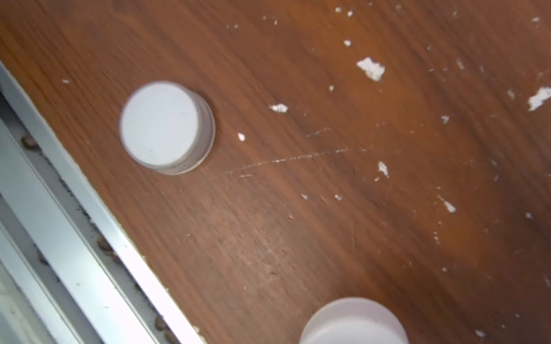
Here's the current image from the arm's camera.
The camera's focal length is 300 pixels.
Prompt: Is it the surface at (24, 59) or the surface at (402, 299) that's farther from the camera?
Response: the surface at (24, 59)

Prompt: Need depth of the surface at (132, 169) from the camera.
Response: approx. 7.0 inches

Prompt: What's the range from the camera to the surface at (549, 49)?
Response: approx. 5.3 inches

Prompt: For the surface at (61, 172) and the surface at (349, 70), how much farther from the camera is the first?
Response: approx. 1.2 inches

